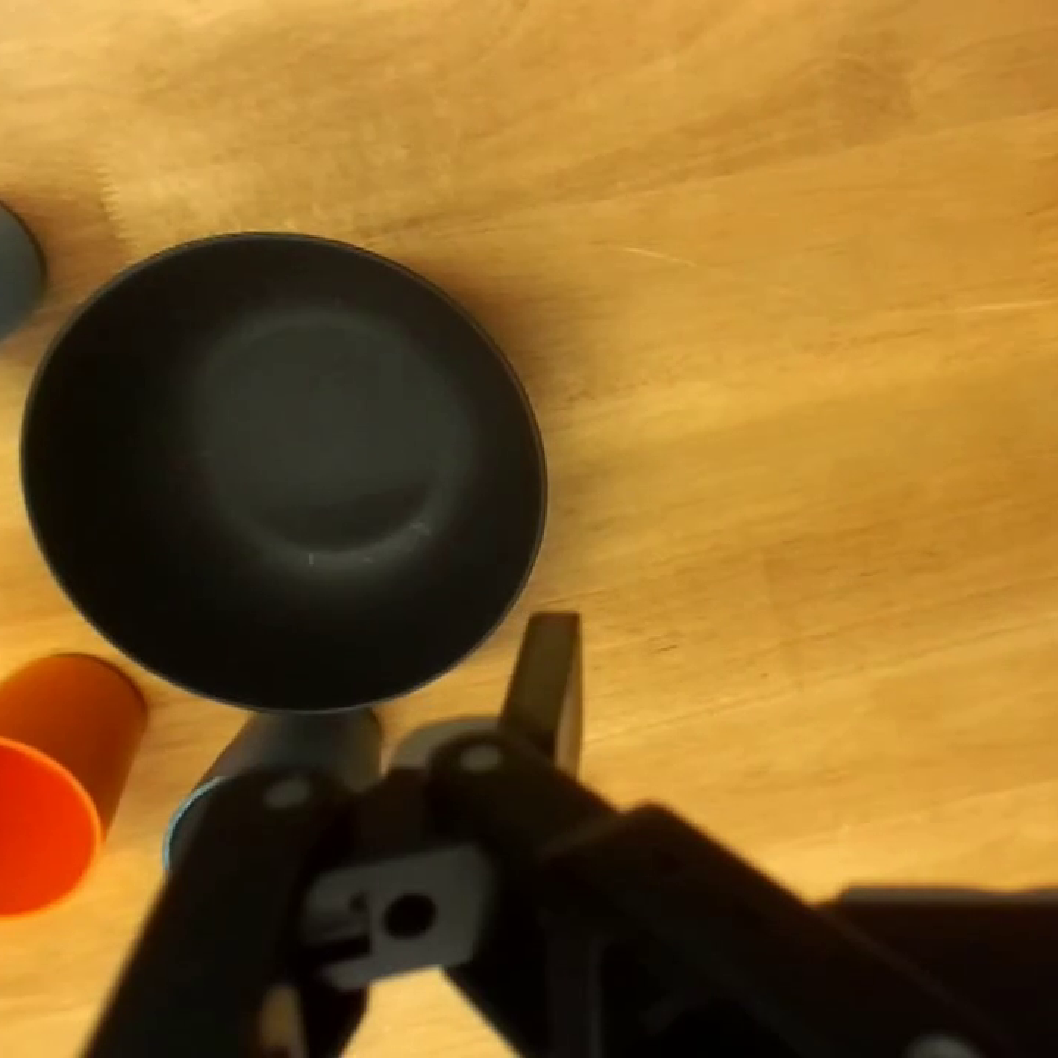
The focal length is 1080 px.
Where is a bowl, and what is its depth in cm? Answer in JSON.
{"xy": [279, 470], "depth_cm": 42.2}
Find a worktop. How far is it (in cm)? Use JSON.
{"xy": [895, 296], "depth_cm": 43.2}
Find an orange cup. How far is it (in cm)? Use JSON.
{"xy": [9, 785], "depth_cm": 43.4}
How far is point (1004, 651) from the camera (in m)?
0.496
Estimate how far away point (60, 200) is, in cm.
38.3
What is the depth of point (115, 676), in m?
0.441
